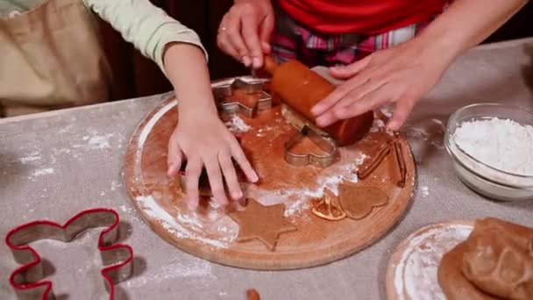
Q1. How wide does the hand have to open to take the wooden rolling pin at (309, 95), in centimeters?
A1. Around 5.3 centimeters.

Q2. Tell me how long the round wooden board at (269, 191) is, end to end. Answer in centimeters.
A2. Around 32.9 centimeters.

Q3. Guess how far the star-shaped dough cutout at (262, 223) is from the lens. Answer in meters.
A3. Around 0.952 meters.

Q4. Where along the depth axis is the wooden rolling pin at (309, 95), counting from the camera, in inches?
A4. Around 42.1 inches.

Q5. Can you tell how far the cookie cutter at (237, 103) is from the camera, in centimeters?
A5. Around 112.5 centimeters.

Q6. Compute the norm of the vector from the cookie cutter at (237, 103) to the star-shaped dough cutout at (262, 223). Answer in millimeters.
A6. Around 229 millimeters.

